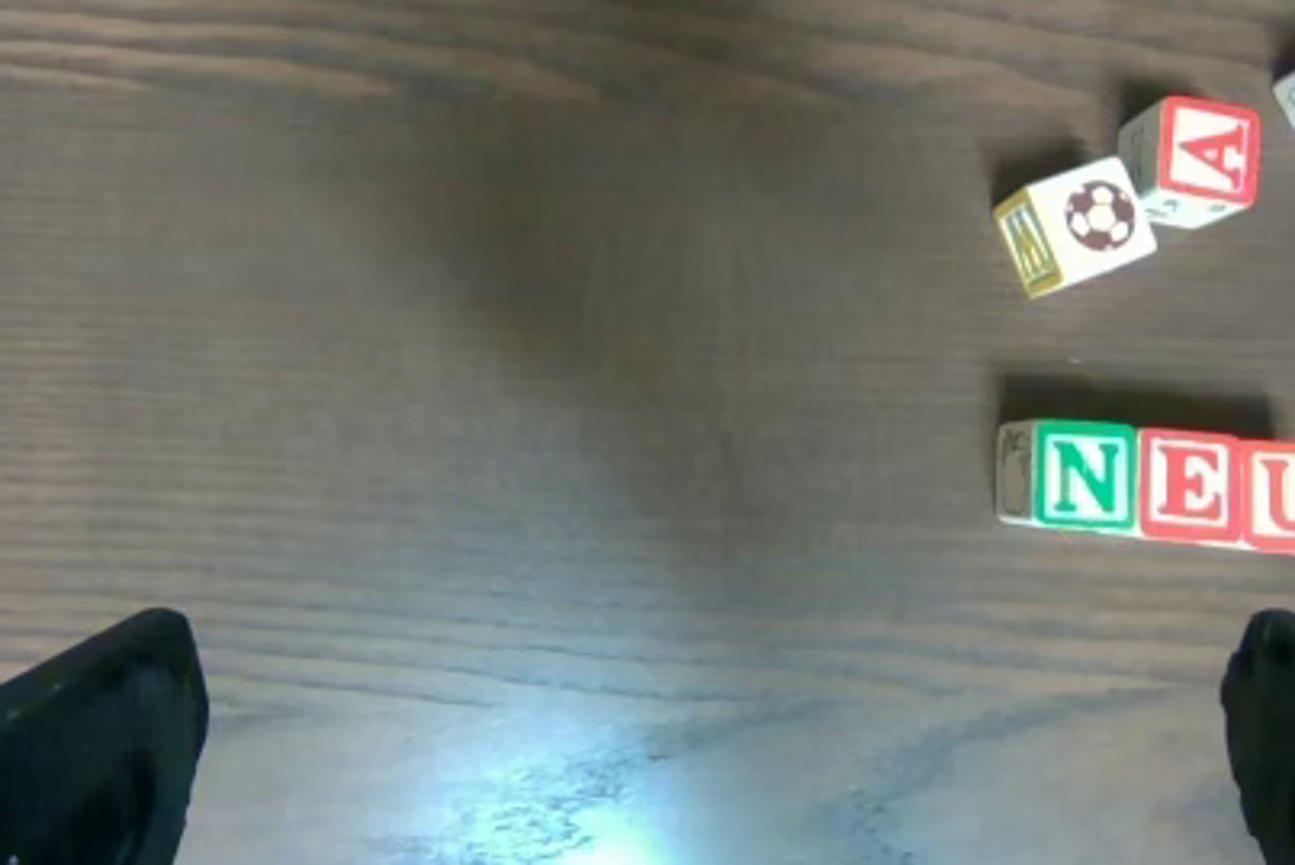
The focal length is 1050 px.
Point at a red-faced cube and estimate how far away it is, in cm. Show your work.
Position in the image: (1193, 139)
Edge pixels: (1188, 98), (1188, 226)
Span in the image = 226 - 98 = 128 px
True span ≈ 3.8 cm
Depth = focal length * true span / span in the image = 1050 * 3.8 / 128 = 31.2 cm
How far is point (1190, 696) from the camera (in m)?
0.308
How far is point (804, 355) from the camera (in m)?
0.318
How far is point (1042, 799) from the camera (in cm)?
30.0
